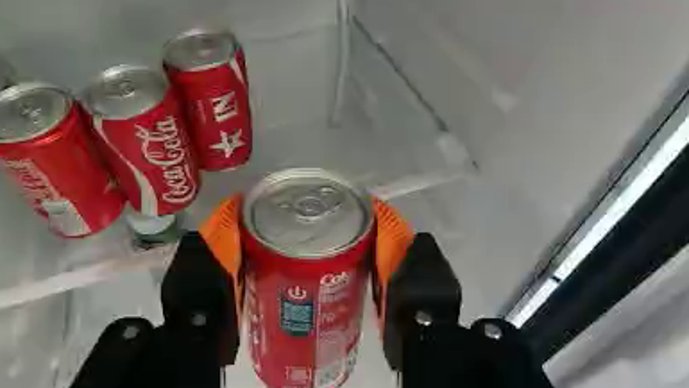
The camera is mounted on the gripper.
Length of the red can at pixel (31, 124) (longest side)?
I'd say 108 mm.
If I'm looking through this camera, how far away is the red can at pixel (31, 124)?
Roughly 246 mm.
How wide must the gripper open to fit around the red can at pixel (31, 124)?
About 52 mm, judging by the image.
